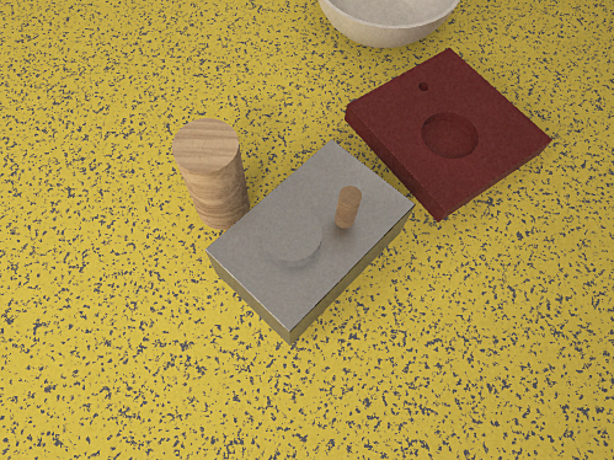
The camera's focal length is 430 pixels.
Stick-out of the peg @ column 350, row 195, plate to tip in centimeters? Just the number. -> 2.7
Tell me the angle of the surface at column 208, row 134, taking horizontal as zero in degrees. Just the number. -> 0
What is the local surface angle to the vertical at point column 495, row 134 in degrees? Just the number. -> 90
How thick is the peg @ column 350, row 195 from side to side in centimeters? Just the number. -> 1.2
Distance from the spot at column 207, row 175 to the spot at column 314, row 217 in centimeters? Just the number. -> 6.3
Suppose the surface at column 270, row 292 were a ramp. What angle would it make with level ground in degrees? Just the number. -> 0
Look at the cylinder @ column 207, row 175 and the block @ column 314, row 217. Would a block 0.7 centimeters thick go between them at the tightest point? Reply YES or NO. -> YES
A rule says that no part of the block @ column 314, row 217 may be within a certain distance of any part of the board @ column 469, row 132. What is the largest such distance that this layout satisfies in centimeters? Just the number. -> 2.6
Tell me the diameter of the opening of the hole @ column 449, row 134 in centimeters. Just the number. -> 4.0
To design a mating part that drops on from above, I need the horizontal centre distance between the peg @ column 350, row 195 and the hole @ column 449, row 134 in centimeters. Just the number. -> 11.2
